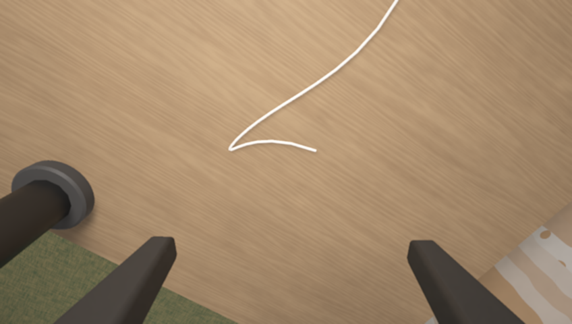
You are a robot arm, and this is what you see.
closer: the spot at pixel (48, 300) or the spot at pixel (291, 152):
spot at pixel (291, 152)
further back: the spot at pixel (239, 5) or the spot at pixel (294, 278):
spot at pixel (294, 278)
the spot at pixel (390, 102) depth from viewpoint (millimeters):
334
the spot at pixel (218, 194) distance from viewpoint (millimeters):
382
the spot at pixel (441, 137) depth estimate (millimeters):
348
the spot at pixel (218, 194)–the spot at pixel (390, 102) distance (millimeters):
234
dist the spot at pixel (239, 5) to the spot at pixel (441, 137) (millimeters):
264
